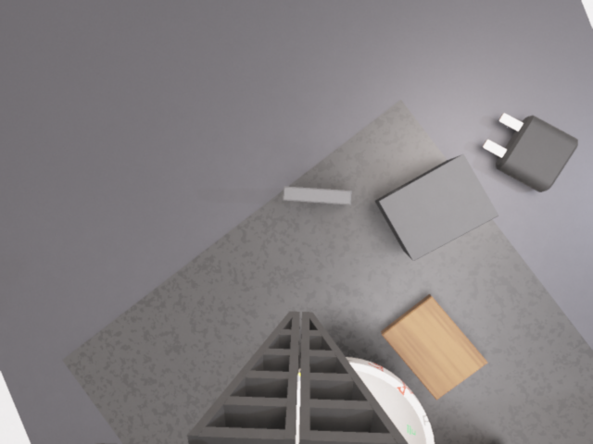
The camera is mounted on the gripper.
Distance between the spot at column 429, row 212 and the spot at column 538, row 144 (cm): 9.9
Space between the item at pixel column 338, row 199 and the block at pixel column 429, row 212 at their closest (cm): 1.9
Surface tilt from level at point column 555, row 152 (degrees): 0
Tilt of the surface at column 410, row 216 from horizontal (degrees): 0
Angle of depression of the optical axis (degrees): 82
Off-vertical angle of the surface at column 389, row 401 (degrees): 49
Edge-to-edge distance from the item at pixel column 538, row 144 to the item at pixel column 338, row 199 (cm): 10.3
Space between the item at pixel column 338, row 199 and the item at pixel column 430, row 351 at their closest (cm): 9.5
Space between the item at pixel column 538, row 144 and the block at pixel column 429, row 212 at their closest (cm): 2.5
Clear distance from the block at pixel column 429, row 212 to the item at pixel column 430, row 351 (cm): 3.8
